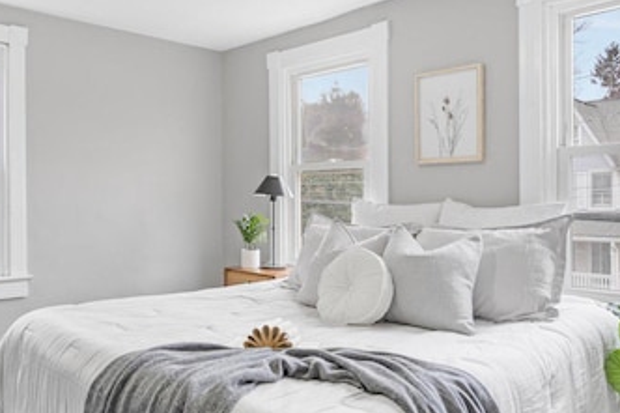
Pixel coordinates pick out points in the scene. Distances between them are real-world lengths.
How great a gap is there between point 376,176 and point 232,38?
170 centimetres

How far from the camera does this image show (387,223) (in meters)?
3.37

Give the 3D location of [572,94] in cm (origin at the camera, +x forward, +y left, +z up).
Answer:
(323, -134, 59)

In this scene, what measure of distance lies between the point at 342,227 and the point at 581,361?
1149 millimetres

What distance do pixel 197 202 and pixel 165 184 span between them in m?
0.36

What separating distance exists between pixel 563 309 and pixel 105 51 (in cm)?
336

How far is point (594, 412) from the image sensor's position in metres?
2.36

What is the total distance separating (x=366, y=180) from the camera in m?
3.96

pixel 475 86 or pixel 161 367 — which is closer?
pixel 161 367

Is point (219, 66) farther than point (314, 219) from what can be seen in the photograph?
Yes

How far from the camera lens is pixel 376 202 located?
3.80 m

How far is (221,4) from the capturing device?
3674 mm

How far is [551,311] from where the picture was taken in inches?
99.6

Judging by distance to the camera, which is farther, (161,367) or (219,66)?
(219,66)

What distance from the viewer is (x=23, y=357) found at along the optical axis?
6.47ft

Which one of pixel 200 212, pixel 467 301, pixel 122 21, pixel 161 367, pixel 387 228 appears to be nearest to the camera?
pixel 161 367

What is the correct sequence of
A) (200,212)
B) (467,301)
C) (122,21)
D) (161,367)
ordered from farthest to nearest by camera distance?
(200,212) > (122,21) > (467,301) > (161,367)

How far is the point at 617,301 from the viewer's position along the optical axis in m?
3.04

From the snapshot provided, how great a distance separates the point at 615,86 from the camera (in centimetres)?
312

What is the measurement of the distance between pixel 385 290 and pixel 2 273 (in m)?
2.63

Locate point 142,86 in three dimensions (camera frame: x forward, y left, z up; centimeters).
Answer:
(425, 133, 95)

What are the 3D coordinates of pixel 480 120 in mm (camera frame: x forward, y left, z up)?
(3397, -936, 487)

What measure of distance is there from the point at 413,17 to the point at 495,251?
1758 millimetres
